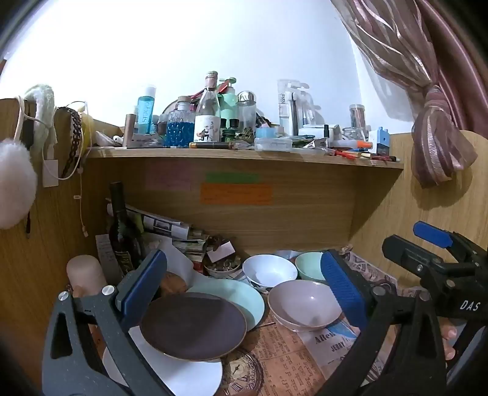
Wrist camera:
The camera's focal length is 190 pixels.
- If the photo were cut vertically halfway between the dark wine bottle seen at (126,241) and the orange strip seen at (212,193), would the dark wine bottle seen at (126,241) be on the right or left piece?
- Left
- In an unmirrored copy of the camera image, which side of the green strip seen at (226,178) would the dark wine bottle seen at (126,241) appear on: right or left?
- Left
